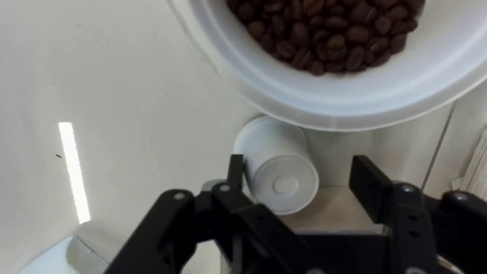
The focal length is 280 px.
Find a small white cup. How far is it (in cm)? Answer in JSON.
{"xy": [281, 174], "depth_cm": 14.6}
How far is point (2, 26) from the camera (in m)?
0.16
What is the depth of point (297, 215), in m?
0.17
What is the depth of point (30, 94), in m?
0.17
